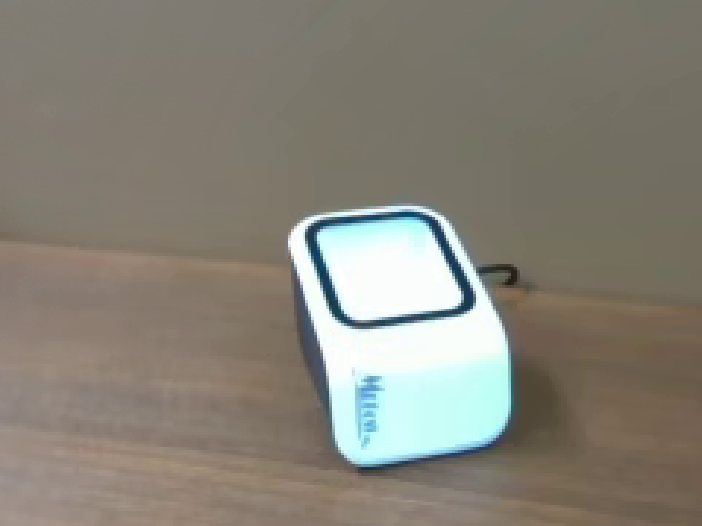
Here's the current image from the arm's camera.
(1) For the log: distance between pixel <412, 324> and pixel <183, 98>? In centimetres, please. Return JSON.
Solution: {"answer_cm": 29.0}
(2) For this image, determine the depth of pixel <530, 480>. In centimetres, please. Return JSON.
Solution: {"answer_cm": 43.3}
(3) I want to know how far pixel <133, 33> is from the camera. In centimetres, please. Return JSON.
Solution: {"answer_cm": 65.4}
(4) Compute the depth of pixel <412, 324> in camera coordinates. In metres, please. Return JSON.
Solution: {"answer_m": 0.448}
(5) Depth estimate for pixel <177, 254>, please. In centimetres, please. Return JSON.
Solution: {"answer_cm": 71.0}
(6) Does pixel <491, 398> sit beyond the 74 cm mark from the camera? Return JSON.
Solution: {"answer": false}
